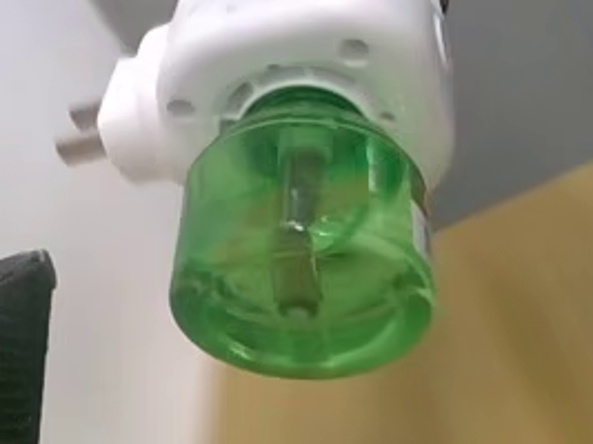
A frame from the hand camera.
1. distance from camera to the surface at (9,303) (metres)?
~0.092 metres.
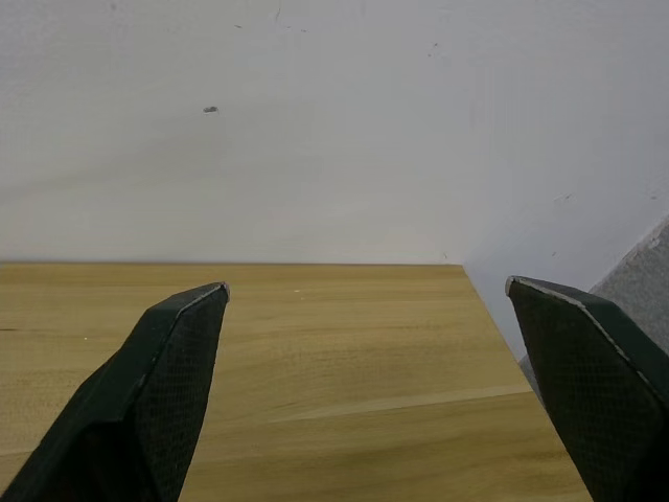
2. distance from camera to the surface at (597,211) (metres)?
~0.344 metres.
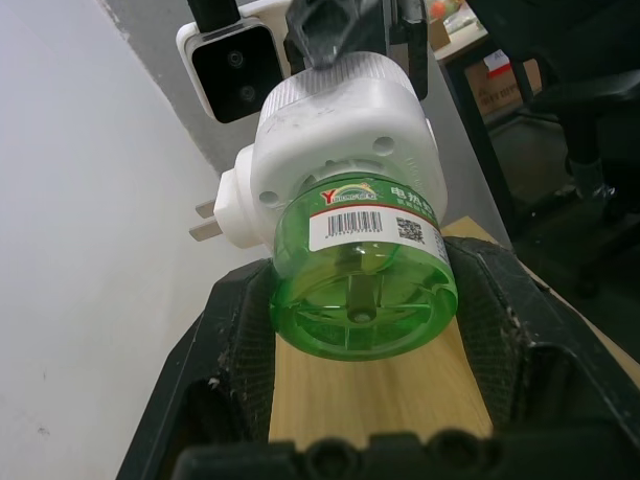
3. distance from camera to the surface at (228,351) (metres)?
~0.066 metres.
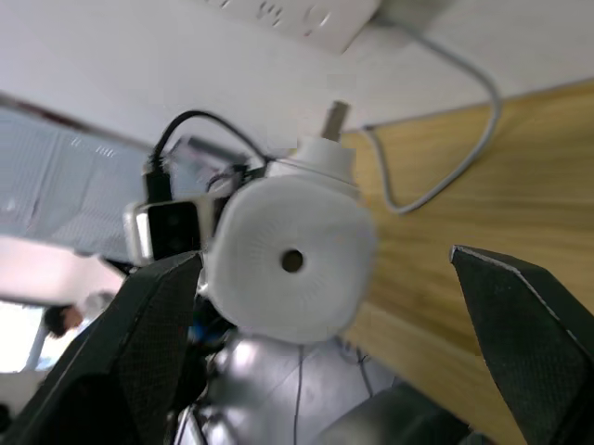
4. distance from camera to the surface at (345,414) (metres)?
~0.498 metres.
